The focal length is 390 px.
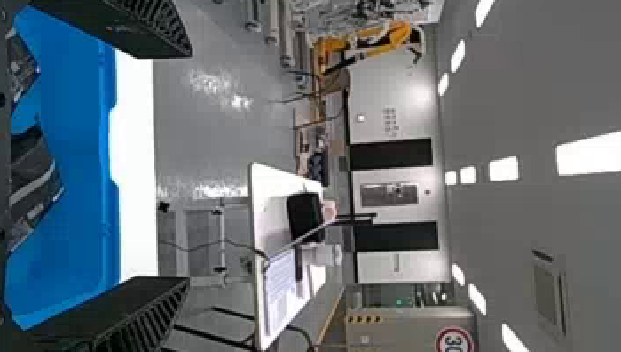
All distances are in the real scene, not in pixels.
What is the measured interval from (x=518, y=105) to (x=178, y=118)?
387.0cm

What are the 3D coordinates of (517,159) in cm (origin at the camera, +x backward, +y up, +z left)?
(-450.1, 20.4, -251.0)

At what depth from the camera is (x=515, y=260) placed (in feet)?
15.888

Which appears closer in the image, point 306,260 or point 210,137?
point 306,260

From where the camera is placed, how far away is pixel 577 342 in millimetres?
3275

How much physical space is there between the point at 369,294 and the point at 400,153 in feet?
11.246

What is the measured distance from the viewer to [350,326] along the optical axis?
25.606ft

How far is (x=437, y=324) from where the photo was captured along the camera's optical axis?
24.432 ft

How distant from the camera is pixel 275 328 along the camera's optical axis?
1.334 metres

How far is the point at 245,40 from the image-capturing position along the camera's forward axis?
328.5cm

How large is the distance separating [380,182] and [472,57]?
3394mm

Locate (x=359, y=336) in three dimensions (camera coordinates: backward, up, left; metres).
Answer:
(-7.744, -3.239, -0.994)

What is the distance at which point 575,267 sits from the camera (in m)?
3.217

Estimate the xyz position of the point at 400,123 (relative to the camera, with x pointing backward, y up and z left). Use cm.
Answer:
(-837.1, 116.0, -198.9)

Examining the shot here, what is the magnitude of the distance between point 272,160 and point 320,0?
2.220 metres

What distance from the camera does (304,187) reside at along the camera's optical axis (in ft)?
6.327

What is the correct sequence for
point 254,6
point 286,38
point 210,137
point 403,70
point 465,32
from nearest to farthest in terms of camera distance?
point 210,137 → point 254,6 → point 286,38 → point 465,32 → point 403,70

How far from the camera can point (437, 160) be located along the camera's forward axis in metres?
8.355

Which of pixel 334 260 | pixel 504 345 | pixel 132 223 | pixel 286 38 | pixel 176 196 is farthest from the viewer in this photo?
pixel 504 345

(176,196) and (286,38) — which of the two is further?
(286,38)

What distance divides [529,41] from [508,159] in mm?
1562

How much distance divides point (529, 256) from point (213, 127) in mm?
3827

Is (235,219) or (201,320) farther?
(235,219)
